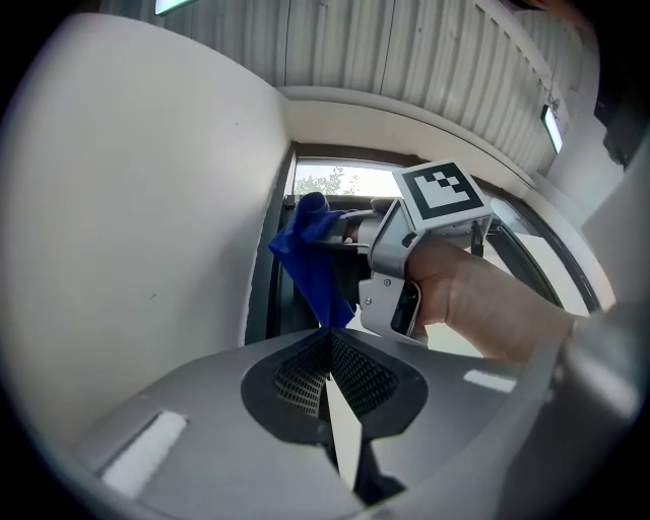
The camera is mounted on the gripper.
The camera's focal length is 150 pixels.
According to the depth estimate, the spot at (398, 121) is 0.827 m from the camera.
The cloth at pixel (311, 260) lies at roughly 0.168 m from the camera.
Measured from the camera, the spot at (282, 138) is 0.541 m away.
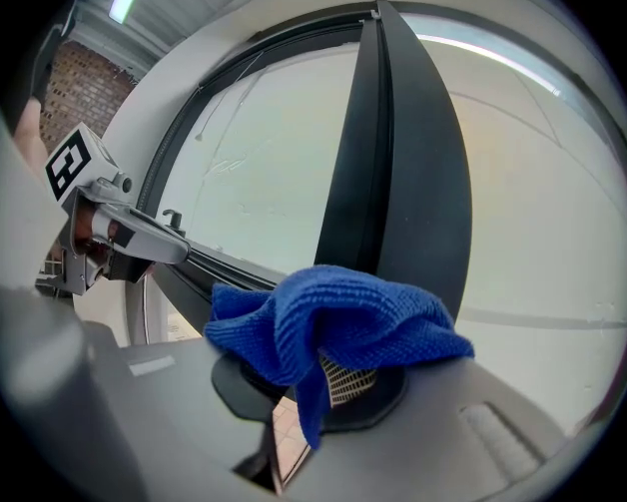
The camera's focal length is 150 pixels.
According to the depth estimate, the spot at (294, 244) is 0.223 m from the camera.
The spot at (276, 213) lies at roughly 0.240 m from the camera.
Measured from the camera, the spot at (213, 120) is 0.399 m away.
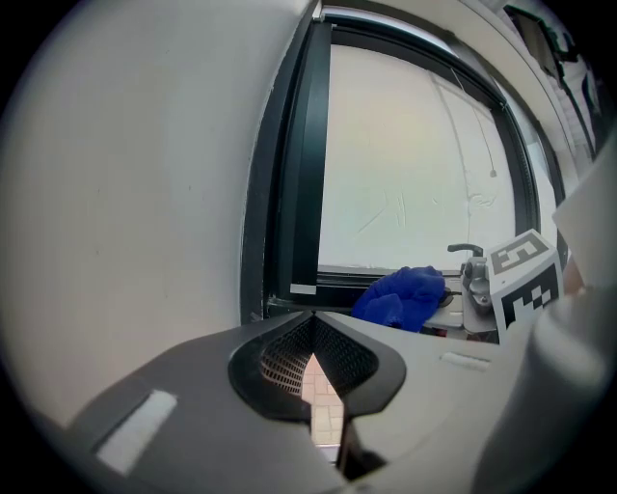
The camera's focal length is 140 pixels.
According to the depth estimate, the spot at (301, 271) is 0.181 m from the camera.
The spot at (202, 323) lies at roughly 0.111 m from the camera.
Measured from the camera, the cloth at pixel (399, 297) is 0.139 m away.
